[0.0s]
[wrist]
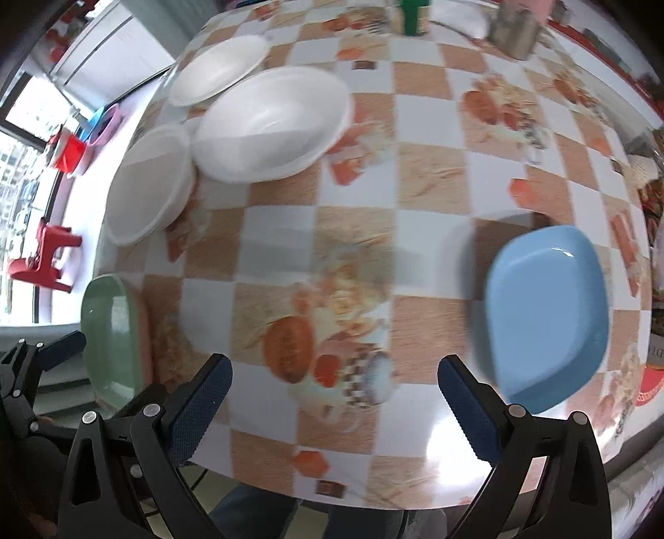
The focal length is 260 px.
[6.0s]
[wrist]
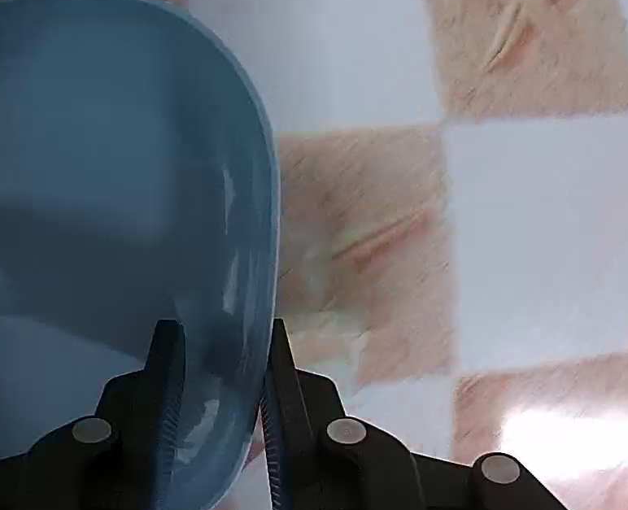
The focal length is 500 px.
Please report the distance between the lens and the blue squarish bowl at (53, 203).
~0.116m
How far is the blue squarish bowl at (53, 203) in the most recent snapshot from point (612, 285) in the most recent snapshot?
~0.151m
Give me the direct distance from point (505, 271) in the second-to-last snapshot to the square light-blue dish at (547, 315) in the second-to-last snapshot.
~0.056m
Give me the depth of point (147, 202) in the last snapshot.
~0.116m
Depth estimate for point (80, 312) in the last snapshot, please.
~0.120m
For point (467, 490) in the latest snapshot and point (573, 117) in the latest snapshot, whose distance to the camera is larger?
point (573, 117) in the latest snapshot
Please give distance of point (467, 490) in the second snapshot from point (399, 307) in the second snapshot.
~0.055m
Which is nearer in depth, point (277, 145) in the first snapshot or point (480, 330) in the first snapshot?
point (480, 330) in the first snapshot
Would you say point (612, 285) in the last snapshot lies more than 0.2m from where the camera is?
nope
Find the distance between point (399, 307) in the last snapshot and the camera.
~0.124m
